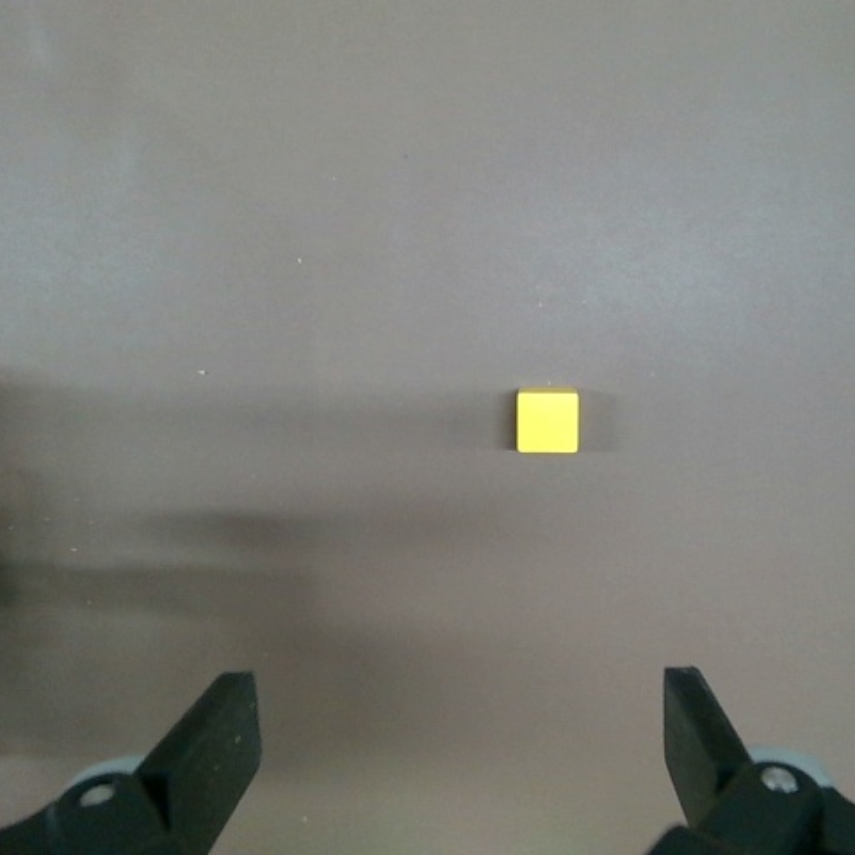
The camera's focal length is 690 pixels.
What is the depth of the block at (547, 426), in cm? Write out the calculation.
Actual size ≈ 5.2 cm
Endpoints: (547, 389), (547, 451)
Apparent size = 451 - 389 = 62 px
Distance from the camera = focal length · actual size / apparent size = 690 · 5.2 / 62 = 57.9 cm
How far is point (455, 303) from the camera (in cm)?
60.3
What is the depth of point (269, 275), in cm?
60.7
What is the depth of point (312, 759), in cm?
67.7
